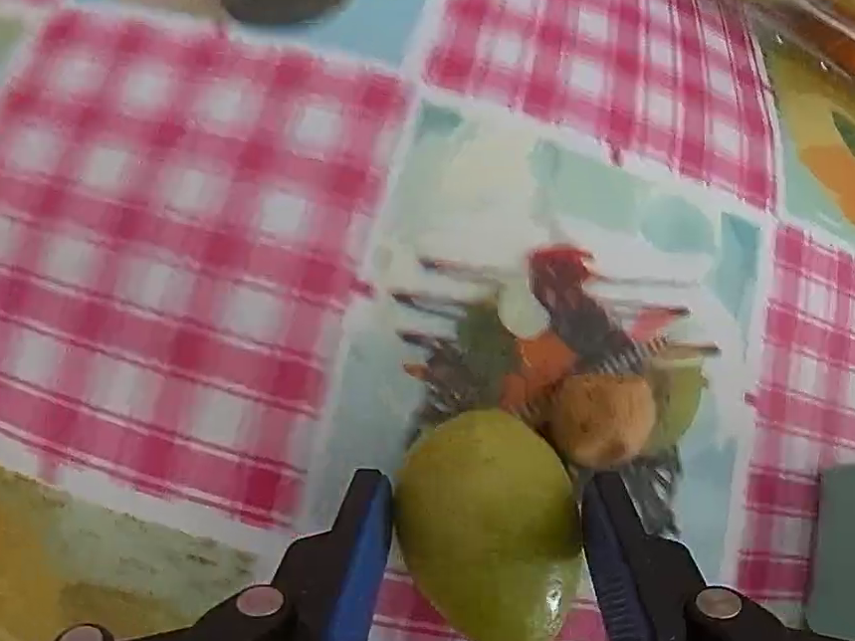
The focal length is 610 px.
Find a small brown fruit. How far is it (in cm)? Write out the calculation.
Location: (602, 417)
Edges: (545, 421), (656, 421)
Apparent size = 656 − 545 = 111 px
Real size ≈ 2.7 cm
Depth = focal length × real size / apparent size = 610 × 2.7 / 111 = 14.8 cm
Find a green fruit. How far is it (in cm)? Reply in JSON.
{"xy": [490, 532], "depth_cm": 10.6}
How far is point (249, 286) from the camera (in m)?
0.141
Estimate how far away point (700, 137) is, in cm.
18.7
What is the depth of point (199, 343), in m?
0.135
